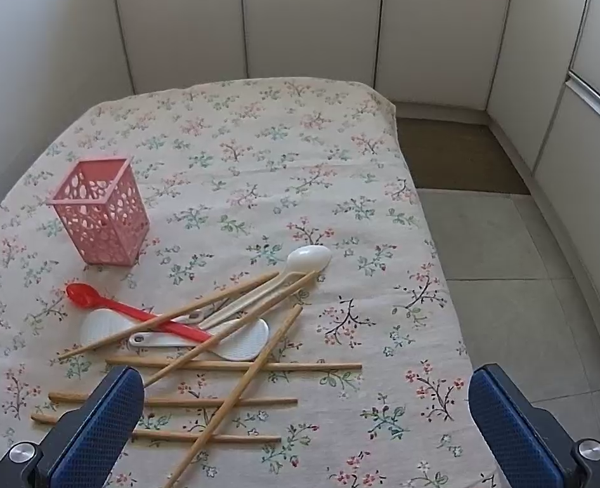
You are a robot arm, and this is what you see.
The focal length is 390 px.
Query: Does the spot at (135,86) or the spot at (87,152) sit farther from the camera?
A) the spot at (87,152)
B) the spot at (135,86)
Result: B)
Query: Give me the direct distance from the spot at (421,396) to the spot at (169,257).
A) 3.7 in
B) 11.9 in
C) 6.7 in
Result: B)
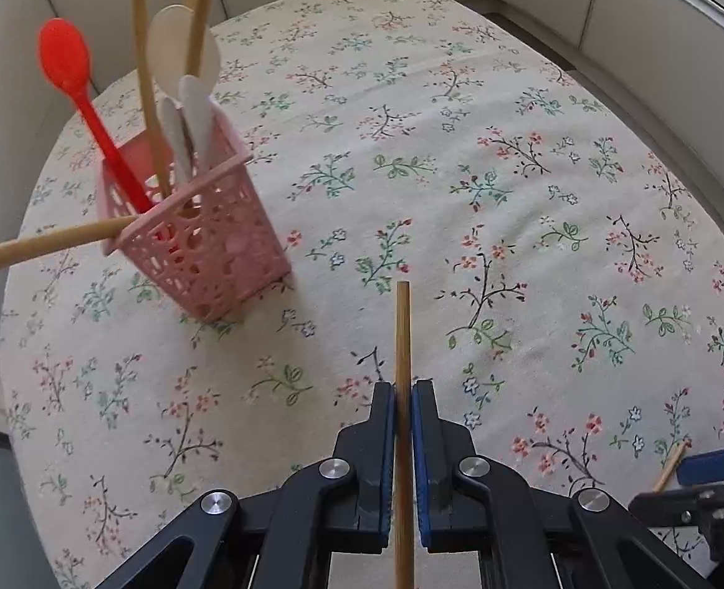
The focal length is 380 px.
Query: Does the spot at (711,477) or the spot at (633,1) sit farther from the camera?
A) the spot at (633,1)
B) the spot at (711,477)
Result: A)
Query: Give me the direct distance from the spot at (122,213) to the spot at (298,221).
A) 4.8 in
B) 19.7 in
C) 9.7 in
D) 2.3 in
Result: A)
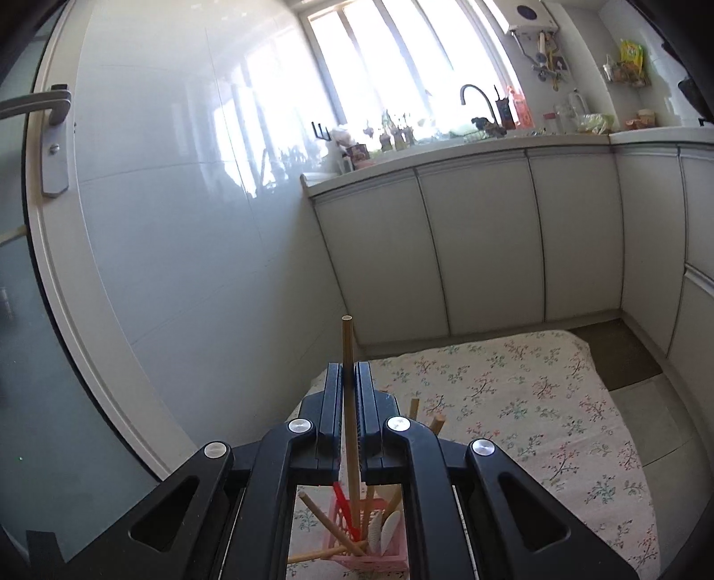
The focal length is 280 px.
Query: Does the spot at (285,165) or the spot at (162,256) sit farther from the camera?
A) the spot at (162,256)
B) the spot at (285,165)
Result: B)
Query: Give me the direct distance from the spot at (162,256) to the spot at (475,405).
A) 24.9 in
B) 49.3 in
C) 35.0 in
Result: A)
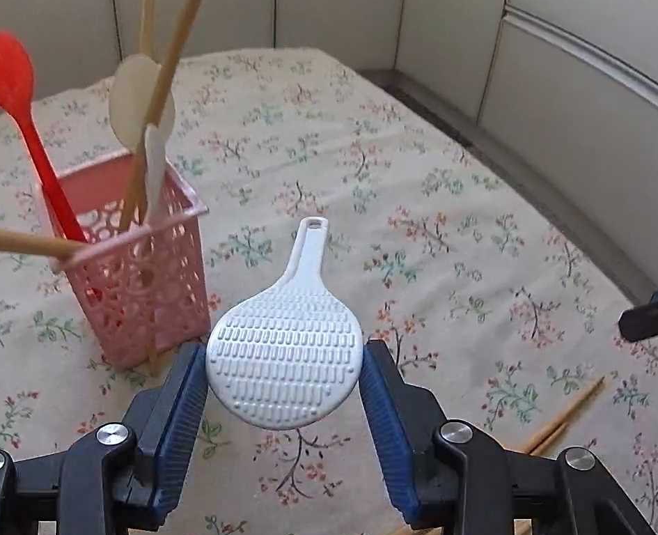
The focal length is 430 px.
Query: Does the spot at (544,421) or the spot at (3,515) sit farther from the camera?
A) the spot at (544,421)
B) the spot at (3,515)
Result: A)
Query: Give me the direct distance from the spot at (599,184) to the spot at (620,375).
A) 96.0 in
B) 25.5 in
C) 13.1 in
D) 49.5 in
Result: B)
